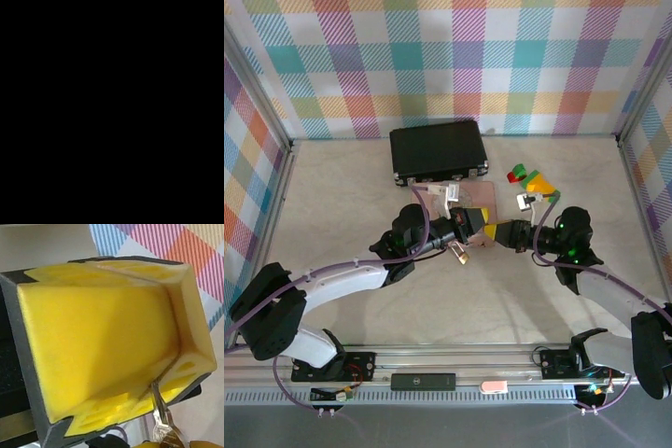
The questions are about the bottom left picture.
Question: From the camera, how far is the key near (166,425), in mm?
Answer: 87 millimeters

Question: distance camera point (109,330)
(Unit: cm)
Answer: 7.5 centimeters

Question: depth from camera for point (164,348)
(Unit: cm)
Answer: 7.0 centimeters

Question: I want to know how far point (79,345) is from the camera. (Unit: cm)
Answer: 7.8 centimeters

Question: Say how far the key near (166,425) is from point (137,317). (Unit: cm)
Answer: 3.2 centimeters

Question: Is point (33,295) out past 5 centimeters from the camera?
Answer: yes

